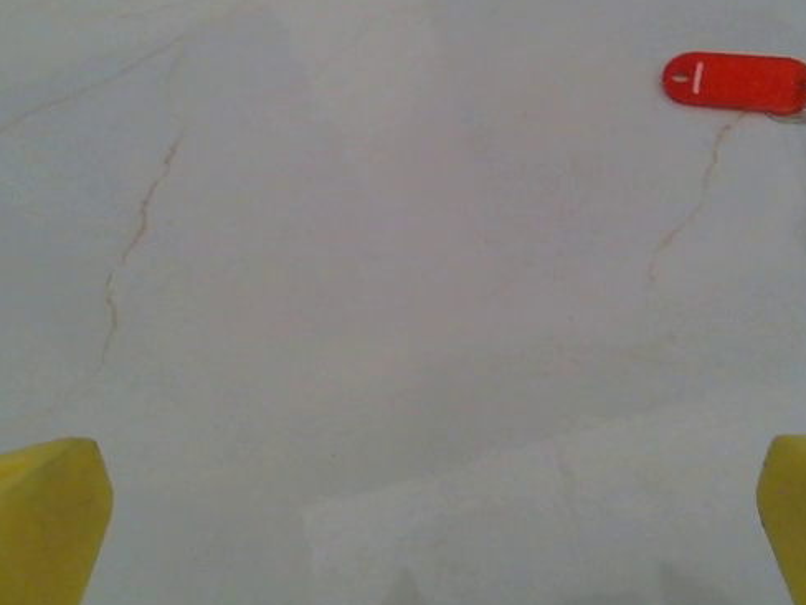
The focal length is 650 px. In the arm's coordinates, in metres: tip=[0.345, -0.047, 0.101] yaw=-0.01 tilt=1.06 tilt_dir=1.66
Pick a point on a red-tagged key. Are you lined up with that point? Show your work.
Red-tagged key: at (742, 81)
Going straight down, the gripper lands at: (497, 558)
Gap right in the image ≈ 0.094 m
Gap up in the image ≈ 0.139 m
Image right, in the arm's axes = (cos(yaw), sin(yaw)) = (cos(-0.01), sin(-0.01)) = (1.000, -0.010)
Image up, in the arm's axes = (-sin(yaw), cos(yaw)) = (0.010, 1.000)
Move = gap right × image right + gap up × image up = 0.094 × (1.000, -0.010) + 0.139 × (0.010, 1.000) = (0.095, 0.138) m
Goal = tip + move = (0.345, -0.047) + (0.095, 0.138) = (0.440, 0.091) m
Distance to move = √(0.095² + 0.138²) = 0.168 m
Lined up (within 0.02 m)? 0.168 ≥ 0.02, so no
